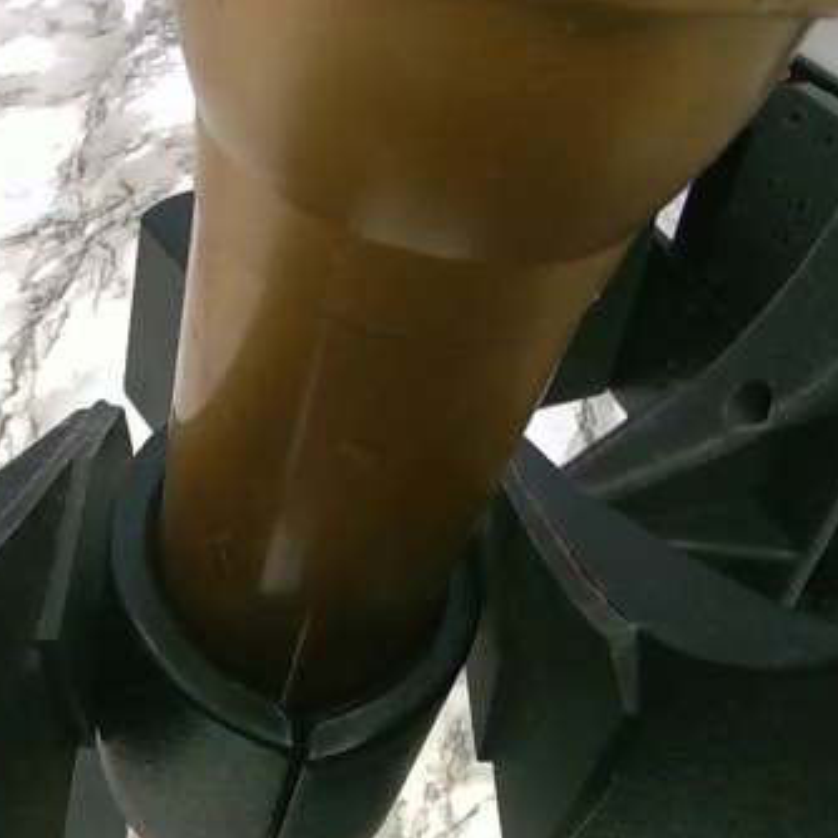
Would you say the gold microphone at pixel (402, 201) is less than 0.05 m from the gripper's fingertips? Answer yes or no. no
